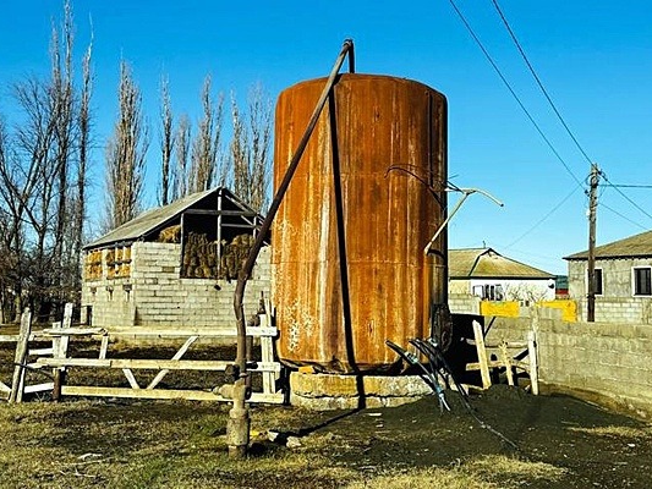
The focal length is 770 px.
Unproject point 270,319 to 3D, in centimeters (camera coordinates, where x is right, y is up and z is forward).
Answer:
(-88, -120, 1225)

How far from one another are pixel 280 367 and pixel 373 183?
313cm

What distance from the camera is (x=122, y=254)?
2834 cm

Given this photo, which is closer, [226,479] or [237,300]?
[226,479]

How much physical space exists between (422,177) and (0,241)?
34.8 metres

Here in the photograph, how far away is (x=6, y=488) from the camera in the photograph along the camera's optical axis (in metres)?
6.75

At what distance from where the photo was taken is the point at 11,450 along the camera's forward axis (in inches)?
328

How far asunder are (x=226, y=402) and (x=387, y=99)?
5.23 m

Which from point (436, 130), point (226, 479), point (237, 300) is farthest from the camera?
point (436, 130)

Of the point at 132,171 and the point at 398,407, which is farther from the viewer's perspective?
the point at 132,171

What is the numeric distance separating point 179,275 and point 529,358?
55.5 ft

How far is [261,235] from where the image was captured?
30.0 ft

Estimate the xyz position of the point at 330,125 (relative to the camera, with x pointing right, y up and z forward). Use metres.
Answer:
(0.07, 1.80, 11.59)

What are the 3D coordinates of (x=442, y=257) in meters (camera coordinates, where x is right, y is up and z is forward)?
(1.84, -0.20, 12.20)

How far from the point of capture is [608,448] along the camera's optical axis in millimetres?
8698

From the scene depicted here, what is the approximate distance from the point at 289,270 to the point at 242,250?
17256 millimetres

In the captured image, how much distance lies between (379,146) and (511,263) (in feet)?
160

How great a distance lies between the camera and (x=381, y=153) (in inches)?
456

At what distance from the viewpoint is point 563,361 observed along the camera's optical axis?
491 inches

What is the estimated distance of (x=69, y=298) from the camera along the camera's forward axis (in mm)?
40888

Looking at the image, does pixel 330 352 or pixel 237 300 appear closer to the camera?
pixel 237 300

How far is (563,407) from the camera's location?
1069cm

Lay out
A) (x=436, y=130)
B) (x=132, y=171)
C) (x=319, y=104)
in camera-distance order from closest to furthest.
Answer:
(x=319, y=104), (x=436, y=130), (x=132, y=171)
